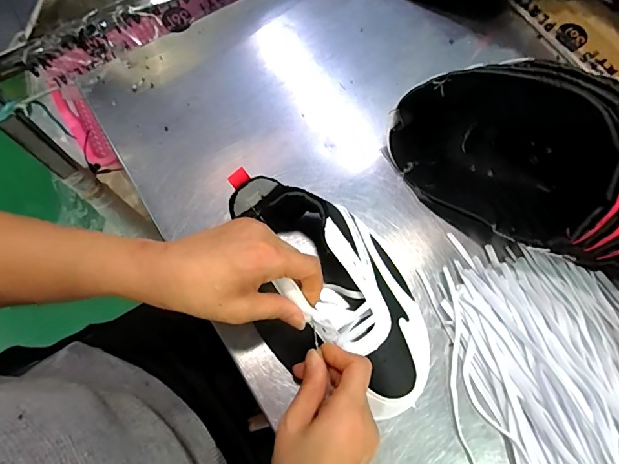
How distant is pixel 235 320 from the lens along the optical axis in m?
0.297

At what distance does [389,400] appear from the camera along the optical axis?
33.5 centimetres

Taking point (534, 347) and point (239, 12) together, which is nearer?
point (534, 347)

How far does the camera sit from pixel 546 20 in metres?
0.490

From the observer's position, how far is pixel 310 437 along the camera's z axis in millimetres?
267

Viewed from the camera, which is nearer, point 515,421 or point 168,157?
point 515,421

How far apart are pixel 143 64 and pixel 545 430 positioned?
1.776ft

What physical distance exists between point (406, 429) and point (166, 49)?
0.478 meters

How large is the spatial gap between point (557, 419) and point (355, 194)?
25.8 cm

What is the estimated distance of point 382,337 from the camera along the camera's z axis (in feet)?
1.114

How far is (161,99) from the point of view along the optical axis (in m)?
0.469

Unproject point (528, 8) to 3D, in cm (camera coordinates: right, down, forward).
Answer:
(26.4, -26.9, 50.0)

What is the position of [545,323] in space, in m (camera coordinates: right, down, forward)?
(0.205, 0.079, 0.360)

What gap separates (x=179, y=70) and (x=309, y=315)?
330 mm

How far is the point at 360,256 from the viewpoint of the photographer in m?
0.342

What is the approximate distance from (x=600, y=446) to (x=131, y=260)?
0.377 meters

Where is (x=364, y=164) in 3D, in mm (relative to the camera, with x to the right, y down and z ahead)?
(58, -71, 437)

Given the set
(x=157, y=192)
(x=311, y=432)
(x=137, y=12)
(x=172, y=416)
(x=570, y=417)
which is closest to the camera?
(x=311, y=432)

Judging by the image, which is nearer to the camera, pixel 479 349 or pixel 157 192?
pixel 479 349

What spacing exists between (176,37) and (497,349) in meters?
0.481

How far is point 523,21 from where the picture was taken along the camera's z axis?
0.502 metres

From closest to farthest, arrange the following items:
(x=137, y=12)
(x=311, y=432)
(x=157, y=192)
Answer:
(x=311, y=432) < (x=157, y=192) < (x=137, y=12)

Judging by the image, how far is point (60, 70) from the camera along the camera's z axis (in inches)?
20.10
